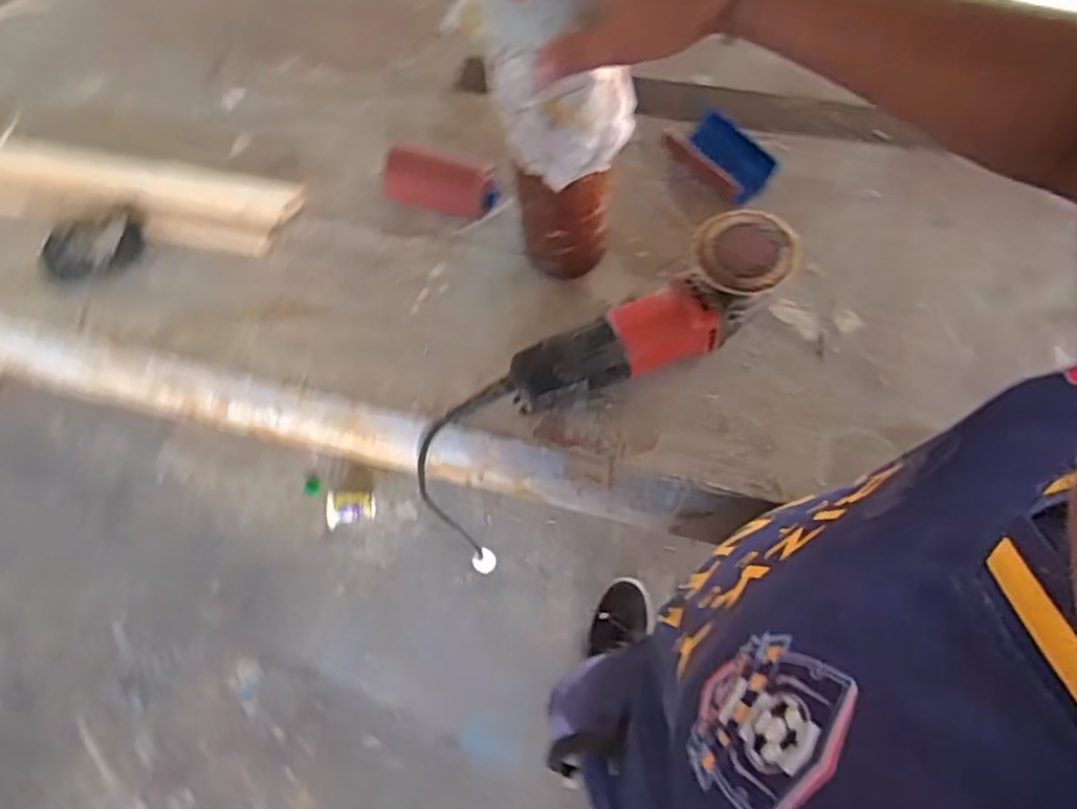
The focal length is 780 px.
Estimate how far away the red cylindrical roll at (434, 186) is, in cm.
81.2
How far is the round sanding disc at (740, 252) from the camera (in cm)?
66.6
